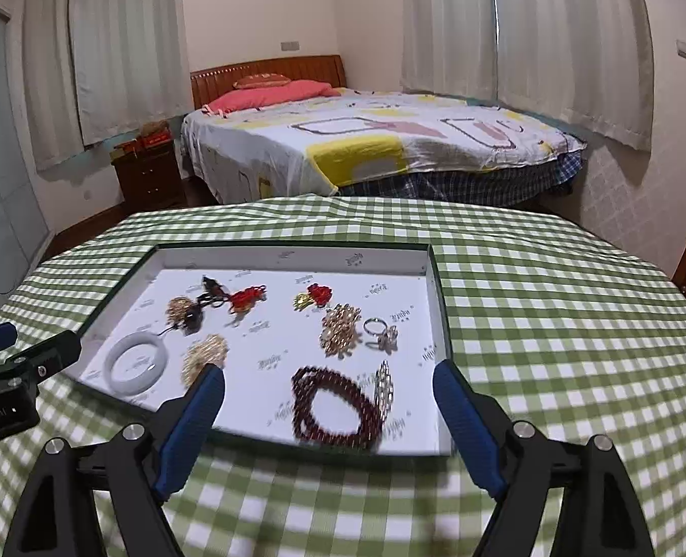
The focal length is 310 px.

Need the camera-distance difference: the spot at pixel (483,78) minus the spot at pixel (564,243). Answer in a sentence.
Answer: Behind the spot at pixel (564,243), at a greater camera distance, sits the spot at pixel (483,78), by 95.4 cm.
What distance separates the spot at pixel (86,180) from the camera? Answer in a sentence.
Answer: Seen from the camera, the spot at pixel (86,180) lies at a depth of 172.2 cm.
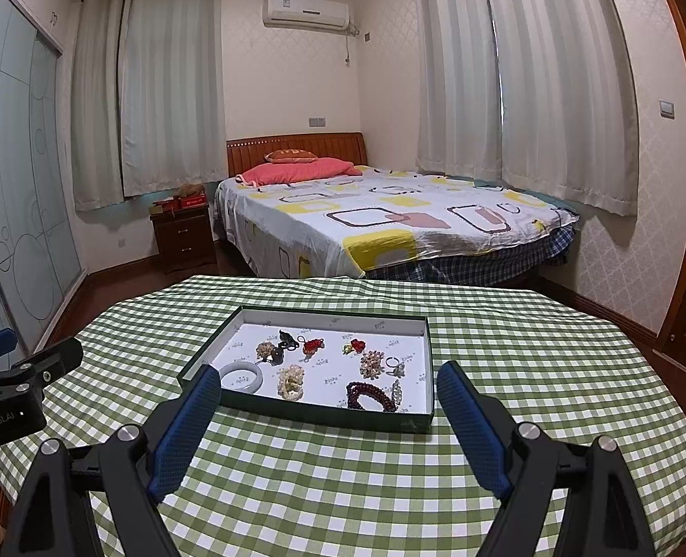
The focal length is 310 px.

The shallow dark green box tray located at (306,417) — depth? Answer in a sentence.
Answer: The shallow dark green box tray located at (306,417) sits 33.6 cm from the camera.
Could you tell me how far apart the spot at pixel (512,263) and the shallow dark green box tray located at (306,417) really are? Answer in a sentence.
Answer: The direct distance between the spot at pixel (512,263) and the shallow dark green box tray located at (306,417) works out to 110.0 cm.
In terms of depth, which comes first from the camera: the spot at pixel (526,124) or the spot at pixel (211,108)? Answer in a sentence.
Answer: Measured from the camera, the closer of the spot at pixel (526,124) and the spot at pixel (211,108) is the spot at pixel (526,124).
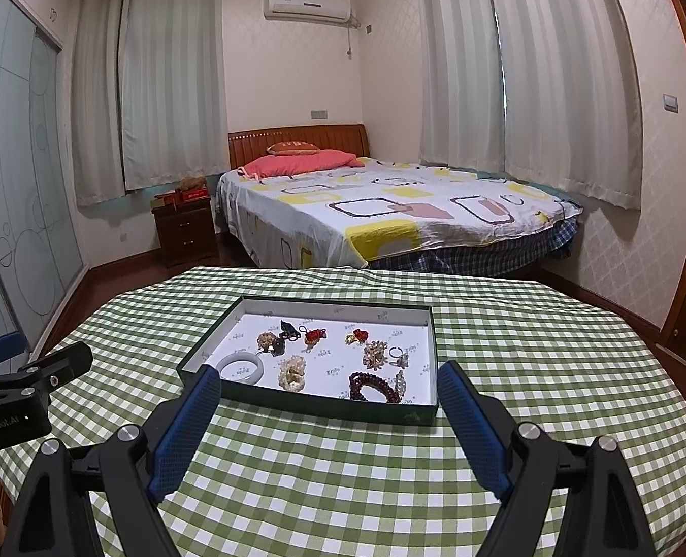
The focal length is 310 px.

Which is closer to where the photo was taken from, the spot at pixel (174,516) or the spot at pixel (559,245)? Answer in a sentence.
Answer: Between the spot at pixel (174,516) and the spot at pixel (559,245), the one that comes first in depth is the spot at pixel (174,516).
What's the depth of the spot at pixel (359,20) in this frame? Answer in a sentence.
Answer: The z-distance from the camera to the spot at pixel (359,20) is 237.3 cm.
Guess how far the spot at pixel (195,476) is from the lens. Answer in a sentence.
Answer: The camera is separated from the spot at pixel (195,476) by 24.8 cm.
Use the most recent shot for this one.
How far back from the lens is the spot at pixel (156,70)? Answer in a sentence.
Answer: As far as I can tell, the spot at pixel (156,70) is 172.5 cm from the camera.
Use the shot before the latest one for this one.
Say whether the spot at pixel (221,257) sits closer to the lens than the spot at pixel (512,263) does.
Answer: no
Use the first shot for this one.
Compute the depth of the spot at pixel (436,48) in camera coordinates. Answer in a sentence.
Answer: Looking through the camera, the spot at pixel (436,48) is about 145.4 cm away.
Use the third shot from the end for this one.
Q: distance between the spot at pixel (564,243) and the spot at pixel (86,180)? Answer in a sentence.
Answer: Taking depth into account, the spot at pixel (564,243) and the spot at pixel (86,180) are 278.2 cm apart.
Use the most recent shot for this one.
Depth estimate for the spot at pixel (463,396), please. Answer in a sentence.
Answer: The spot at pixel (463,396) sits 9.4 cm from the camera.
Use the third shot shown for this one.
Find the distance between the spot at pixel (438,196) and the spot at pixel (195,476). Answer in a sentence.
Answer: The straight-line distance between the spot at pixel (438,196) and the spot at pixel (195,476) is 122.4 cm.
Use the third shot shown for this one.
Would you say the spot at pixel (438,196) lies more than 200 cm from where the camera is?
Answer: no
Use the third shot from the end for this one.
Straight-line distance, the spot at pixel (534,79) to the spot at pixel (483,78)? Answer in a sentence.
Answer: distance from the spot at pixel (534,79) to the spot at pixel (483,78) is roughly 32.3 cm
